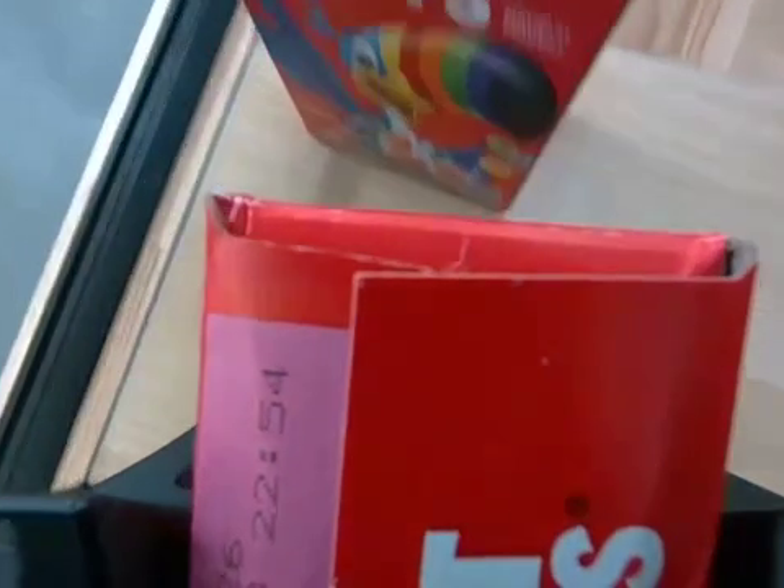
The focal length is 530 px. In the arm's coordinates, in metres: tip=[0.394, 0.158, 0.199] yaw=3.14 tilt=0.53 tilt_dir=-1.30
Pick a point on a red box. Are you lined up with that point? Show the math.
Red box: at (472, 369)
Where the gripper would land: (407, 390)
Gap right in the image ≈ 0.011 m
Gap up in the image ≈ 0.003 m
Image right, in the arm's axes = (cos(yaw), sin(yaw)) = (cos(3.14), sin(3.14)) = (-1.000, 0.002)
Image up, in the arm's axes = (-sin(yaw), cos(yaw)) = (-0.002, -1.000)
Move = gap right × image right + gap up × image up = 0.011 × (-1.000, 0.002) + 0.003 × (-0.002, -1.000) = (-0.011, -0.003) m
New position = tip + move = (0.394, 0.158) + (-0.011, -0.003) = (0.383, 0.155) m
Length of the move = √((-0.011)² + (-0.003)²) = 0.011 m
Lined up (within 0.02 m)? 0.011 < 0.02, so yes
